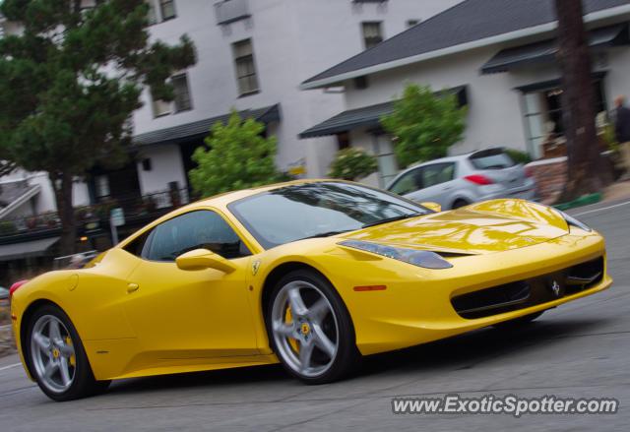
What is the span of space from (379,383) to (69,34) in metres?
28.9

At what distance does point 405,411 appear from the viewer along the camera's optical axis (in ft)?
15.8

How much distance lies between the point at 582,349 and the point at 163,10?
34.7 meters

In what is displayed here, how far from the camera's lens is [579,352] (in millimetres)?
5559

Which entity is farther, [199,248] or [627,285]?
[627,285]

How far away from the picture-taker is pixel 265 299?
6145mm

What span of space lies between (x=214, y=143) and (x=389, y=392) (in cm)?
2173

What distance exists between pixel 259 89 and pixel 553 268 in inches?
1201

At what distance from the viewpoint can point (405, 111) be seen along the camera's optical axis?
967 inches

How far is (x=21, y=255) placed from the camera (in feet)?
140

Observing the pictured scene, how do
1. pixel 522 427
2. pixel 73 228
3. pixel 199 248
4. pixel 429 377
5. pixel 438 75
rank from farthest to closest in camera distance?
pixel 73 228 → pixel 438 75 → pixel 199 248 → pixel 429 377 → pixel 522 427

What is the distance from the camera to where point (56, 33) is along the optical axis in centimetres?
3375

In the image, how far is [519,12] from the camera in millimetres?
28219

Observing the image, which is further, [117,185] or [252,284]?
[117,185]

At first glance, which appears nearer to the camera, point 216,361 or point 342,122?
point 216,361

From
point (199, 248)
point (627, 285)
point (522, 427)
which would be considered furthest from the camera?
point (627, 285)

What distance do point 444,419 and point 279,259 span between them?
1787mm

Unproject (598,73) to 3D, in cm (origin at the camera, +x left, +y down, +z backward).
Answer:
(-700, -352, -2580)

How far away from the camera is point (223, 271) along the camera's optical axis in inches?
248

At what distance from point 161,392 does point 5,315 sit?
9.35 m

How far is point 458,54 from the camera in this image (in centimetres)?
2925

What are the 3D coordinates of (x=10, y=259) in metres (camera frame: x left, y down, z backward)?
(12.63, 1.80, -43.38)

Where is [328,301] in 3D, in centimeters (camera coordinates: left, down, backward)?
(-7, 47, -577)
